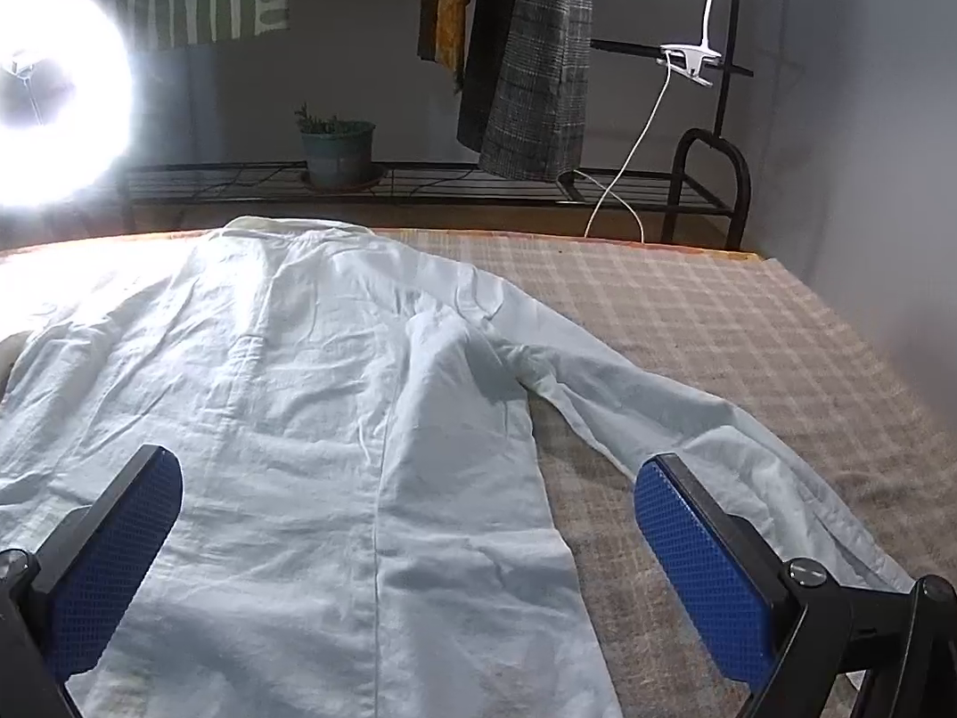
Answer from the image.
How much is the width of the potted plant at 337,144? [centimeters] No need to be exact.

I'd say 13 centimeters.

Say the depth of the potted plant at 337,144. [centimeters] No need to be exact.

Around 101 centimeters.

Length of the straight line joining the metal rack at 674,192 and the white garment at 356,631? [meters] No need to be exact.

roughly 1.31 meters

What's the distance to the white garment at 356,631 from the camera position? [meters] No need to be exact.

It's roughly 0.23 meters from the lens.

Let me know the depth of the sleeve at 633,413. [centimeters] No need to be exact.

37 centimeters.

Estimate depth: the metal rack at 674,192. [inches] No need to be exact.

I'd say 49 inches.

